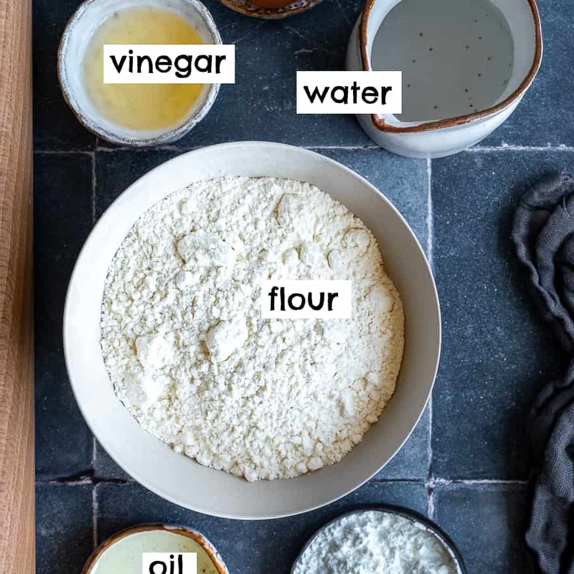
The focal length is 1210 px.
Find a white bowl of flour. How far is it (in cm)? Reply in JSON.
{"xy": [231, 366], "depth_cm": 46.7}
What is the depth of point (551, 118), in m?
0.54
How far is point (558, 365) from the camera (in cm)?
53.5
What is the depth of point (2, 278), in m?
0.49
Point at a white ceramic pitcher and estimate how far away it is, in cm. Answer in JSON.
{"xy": [454, 41], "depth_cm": 50.9}
